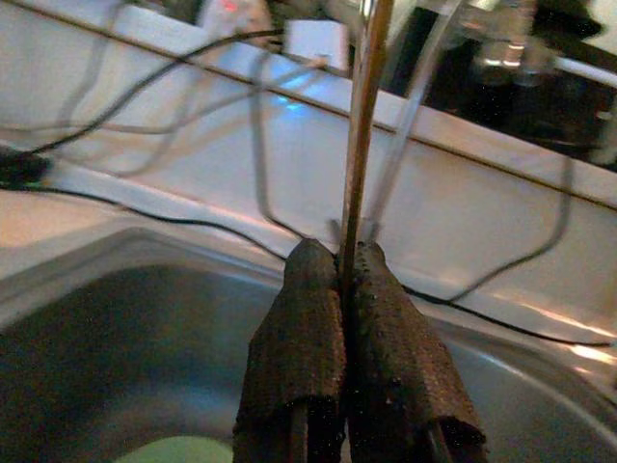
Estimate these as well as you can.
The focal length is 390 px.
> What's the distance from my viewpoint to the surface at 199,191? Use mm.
505 mm
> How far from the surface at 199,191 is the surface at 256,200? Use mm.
77 mm
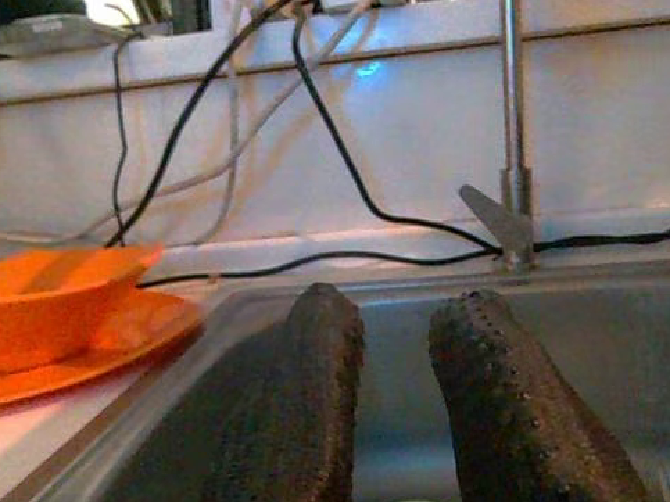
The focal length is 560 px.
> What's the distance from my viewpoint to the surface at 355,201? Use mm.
559 mm
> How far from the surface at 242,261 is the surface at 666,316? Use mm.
398 mm
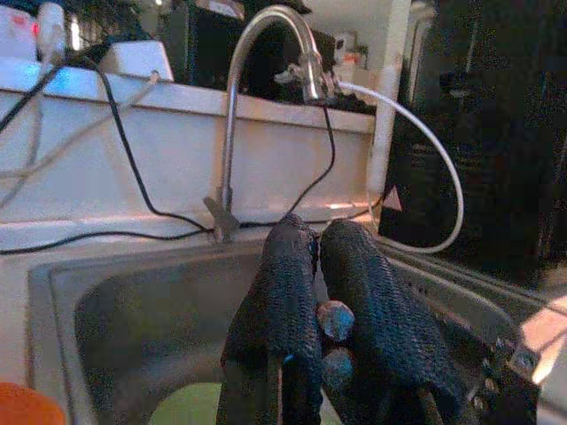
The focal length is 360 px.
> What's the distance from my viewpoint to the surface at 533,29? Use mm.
485 mm
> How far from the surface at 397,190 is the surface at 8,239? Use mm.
612 mm
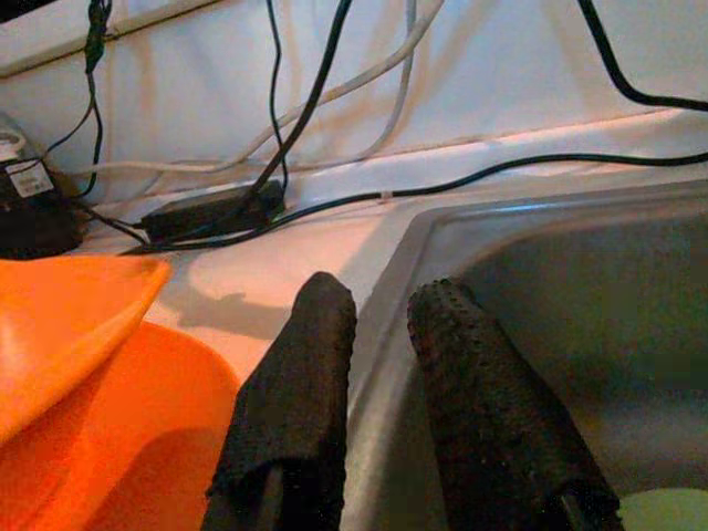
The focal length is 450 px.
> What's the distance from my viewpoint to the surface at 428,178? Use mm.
395 mm
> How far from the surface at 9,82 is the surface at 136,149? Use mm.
183 mm
